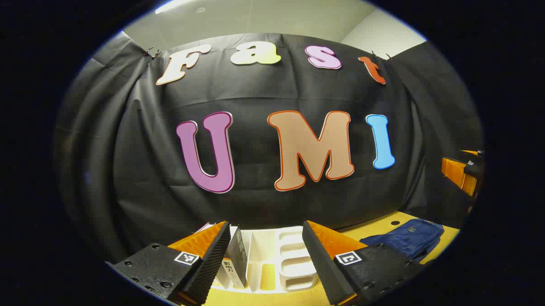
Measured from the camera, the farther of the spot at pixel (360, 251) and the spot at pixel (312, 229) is the spot at pixel (312, 229).
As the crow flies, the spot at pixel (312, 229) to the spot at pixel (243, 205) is 477 millimetres.
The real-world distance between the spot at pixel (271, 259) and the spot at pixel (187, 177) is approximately 516 millimetres.
